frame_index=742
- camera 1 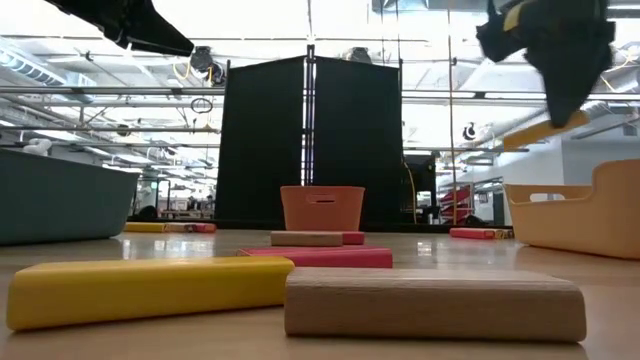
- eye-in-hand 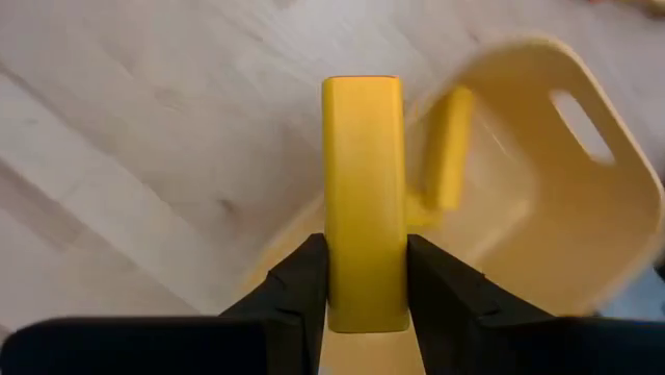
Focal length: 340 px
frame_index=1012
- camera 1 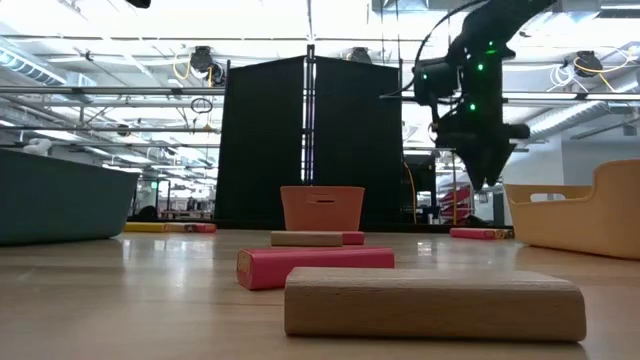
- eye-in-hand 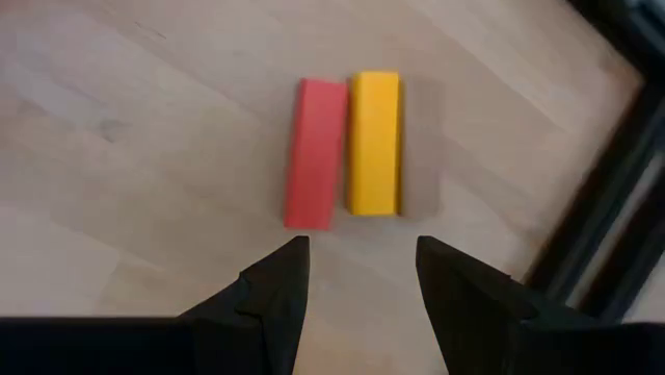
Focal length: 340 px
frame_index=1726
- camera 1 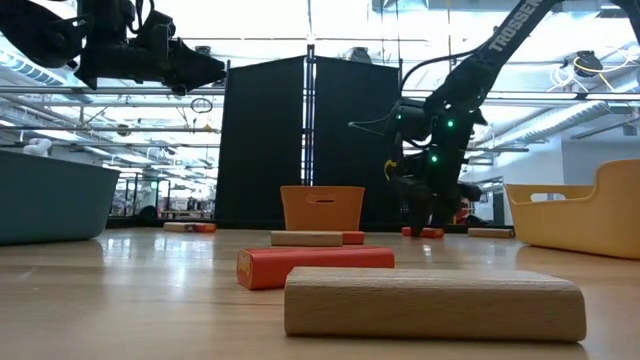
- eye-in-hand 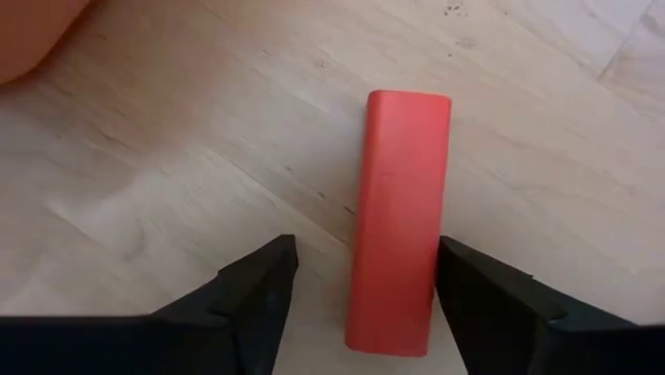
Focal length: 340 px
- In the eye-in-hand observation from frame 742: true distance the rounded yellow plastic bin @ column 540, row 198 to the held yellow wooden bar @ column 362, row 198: 19.9 cm
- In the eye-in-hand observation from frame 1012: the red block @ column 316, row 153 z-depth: 17.7 cm
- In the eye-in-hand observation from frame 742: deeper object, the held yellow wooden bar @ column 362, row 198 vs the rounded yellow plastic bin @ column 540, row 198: the rounded yellow plastic bin
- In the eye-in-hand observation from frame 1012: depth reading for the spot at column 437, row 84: 20.2 cm
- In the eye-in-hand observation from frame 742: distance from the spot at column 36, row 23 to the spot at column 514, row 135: 30.7 cm
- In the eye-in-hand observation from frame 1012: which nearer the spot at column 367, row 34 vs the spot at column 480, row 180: the spot at column 367, row 34
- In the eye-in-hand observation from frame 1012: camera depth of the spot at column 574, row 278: 22.8 cm
